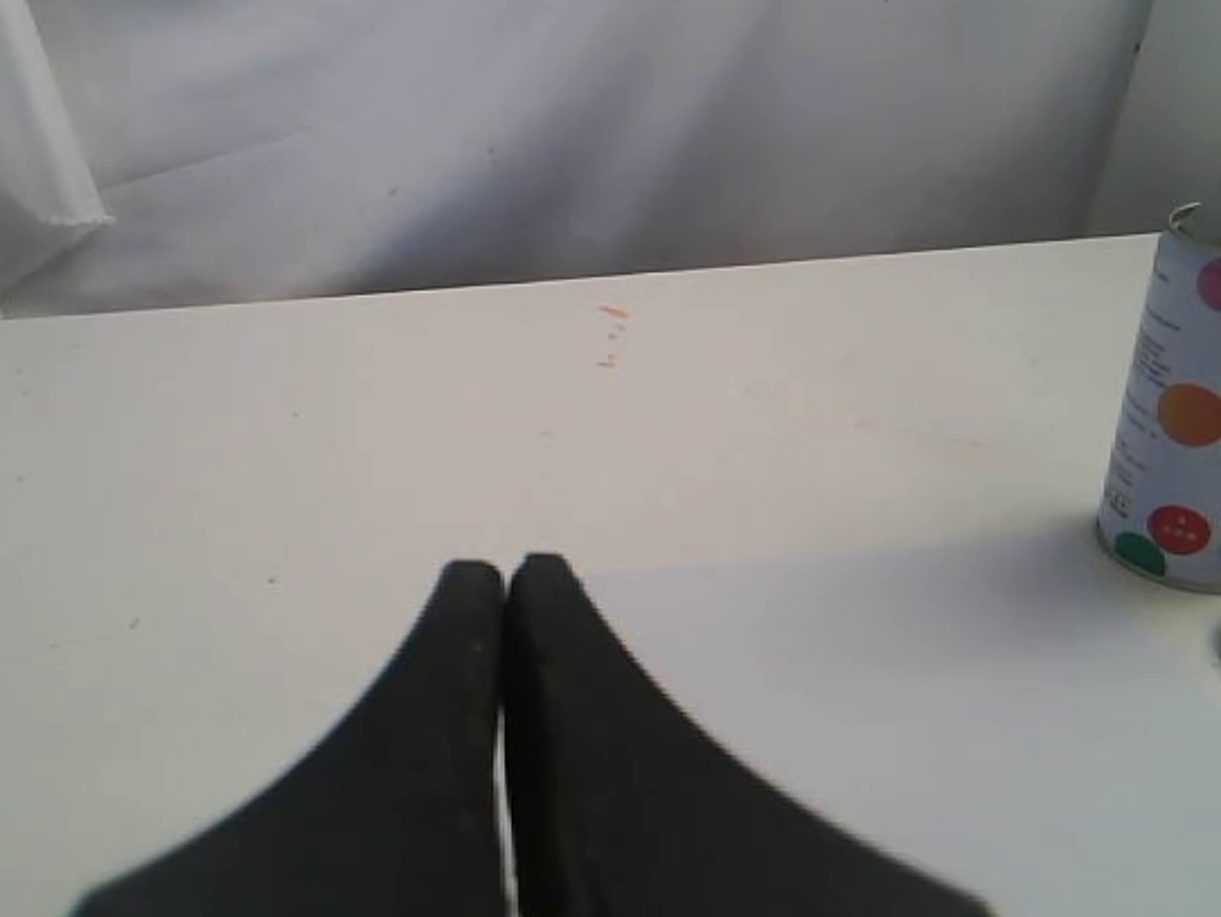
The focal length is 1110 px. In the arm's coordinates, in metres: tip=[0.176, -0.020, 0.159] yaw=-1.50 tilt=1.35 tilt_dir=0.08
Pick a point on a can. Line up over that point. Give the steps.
Can: pixel (1159, 523)
Where the gripper would land: below the image
Gap right in the image ≈ 0.234 m
Gap up in the image ≈ 0.234 m
Image right, in the arm's axes = (cos(yaw), sin(yaw)) = (cos(-1.50), sin(-1.50)) = (0.071, -0.997)
Image up, in the arm's axes = (-sin(yaw), cos(yaw)) = (0.997, 0.071)
Move = gap right * image right + gap up * image up = 0.234 * (0.071, -0.997) + 0.234 * (0.997, 0.071) = (0.250, -0.217) m
Target = tip + move = (0.176, -0.020) + (0.250, -0.217) = (0.426, -0.237) m
Length of the move = sqrt(0.250^2 + (-0.217)^2) = 0.331 m
Lined up before moving (within 0.02 m)? 0.331 >= 0.02, so no
